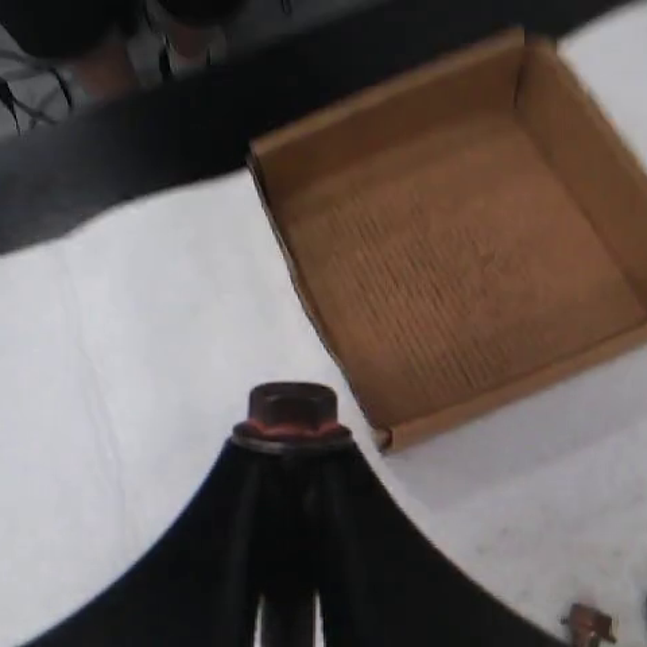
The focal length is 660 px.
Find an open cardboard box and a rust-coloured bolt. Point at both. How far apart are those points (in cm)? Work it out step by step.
Open cardboard box: at (479, 256), depth ≈ 39.9 cm
Rust-coloured bolt: at (291, 407), depth ≈ 10.5 cm
Gap in the image plane ≈ 12.5 cm
Depth gap = 39.9 − 10.5 = 29.4 cm
Total distance = √(gap in the image plane² + depth gap²) = √(12.5² + 29.4²) = 31.9 cm
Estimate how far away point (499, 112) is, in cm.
44.9
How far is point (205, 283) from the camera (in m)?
0.389
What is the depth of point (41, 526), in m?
0.324
